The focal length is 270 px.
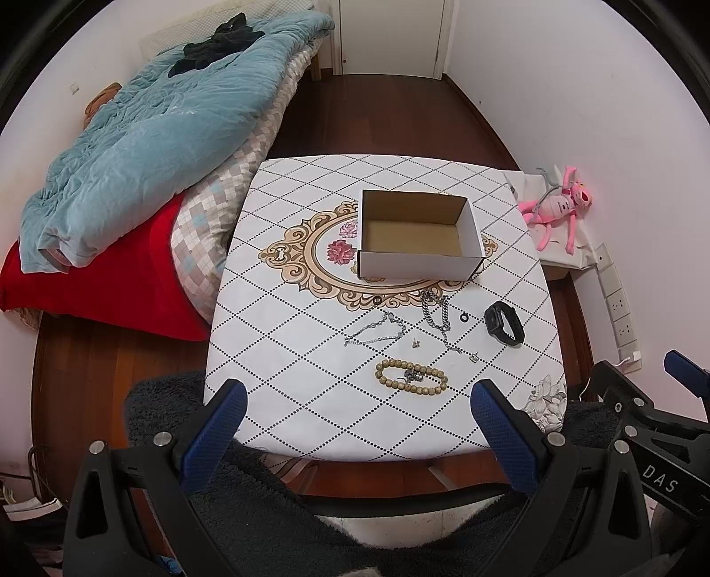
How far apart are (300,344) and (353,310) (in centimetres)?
8.9

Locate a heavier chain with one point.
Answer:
(436,311)

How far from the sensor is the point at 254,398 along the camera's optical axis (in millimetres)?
339

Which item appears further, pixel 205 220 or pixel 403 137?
pixel 403 137

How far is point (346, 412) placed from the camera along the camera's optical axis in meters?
0.335

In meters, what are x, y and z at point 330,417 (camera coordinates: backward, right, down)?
(-0.332, -0.034, 0.150)

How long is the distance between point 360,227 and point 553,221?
0.854m

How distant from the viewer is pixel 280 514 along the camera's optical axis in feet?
0.780

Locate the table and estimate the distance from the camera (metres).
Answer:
(284,249), 0.436 metres

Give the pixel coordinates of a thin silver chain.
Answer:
(374, 331)

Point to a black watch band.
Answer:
[503, 323]

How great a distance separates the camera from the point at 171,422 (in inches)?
10.00

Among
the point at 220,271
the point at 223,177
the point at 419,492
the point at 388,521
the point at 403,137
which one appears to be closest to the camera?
the point at 388,521

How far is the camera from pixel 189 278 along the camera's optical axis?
43.3cm

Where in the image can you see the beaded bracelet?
[410, 376]

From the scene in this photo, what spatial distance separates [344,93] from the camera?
1.520 meters

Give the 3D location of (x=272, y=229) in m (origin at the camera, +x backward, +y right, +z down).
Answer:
(-0.453, -0.150, -0.127)

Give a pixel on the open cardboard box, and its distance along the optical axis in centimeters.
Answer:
(419, 266), 37.7 centimeters

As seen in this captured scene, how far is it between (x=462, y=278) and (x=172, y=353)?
37.94 inches

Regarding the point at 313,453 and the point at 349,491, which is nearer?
the point at 313,453

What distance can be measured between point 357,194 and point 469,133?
4.502 ft

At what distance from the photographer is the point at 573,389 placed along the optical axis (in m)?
0.735

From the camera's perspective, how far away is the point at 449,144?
126.5 cm
